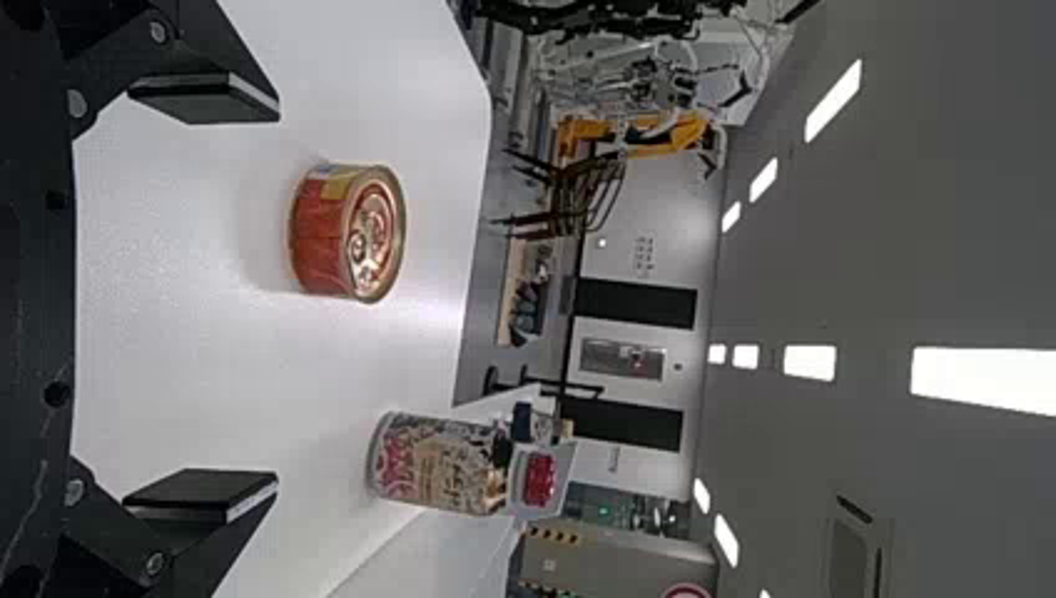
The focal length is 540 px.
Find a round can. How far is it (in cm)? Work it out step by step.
Location: (349, 210)
Edge pixels: (343, 296), (353, 166)
Apparent size = √((353 − 343)² + (296 − 166)²) = 130 px
Physical size ≈ 6.7 cm
Distance = focal length × physical size / apparent size = 540 × 6.7 / 130 = 27.8 cm
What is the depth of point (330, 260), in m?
0.267
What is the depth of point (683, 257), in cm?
1016.8
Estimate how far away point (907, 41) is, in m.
3.953
